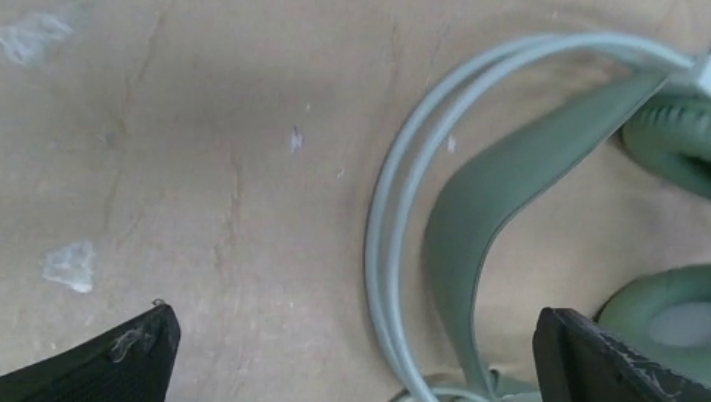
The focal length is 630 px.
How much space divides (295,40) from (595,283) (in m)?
0.207

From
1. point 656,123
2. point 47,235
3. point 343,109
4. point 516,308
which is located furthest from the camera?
point 516,308

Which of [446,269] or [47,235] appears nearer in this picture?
[47,235]

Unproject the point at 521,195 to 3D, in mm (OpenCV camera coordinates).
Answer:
(60, -2, 223)

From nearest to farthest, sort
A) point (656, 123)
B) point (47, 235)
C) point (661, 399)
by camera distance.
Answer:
point (661, 399) < point (47, 235) < point (656, 123)

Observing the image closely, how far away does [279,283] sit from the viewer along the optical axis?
0.788ft

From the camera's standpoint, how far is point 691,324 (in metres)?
0.307

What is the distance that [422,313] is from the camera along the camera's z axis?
0.275 metres

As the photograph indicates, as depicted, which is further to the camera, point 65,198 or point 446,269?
point 446,269

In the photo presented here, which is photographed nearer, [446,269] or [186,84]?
[186,84]

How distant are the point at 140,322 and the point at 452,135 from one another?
16.9 cm

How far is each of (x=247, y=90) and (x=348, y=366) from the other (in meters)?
0.118

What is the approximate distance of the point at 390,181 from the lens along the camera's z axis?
10.11 inches

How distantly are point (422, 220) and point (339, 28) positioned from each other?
0.283ft

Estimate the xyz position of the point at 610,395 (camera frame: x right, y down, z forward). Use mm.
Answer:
(44, 33, 104)

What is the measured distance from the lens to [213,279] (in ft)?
0.747

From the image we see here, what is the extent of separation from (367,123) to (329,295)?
2.73 inches

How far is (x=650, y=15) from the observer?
1.042 ft

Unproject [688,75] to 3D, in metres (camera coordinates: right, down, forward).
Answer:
(0.138, -0.052, 0.252)

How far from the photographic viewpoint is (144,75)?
20.7 cm

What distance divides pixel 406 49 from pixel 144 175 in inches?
4.36

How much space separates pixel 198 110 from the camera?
0.711 ft

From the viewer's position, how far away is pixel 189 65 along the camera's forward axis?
21.3 cm
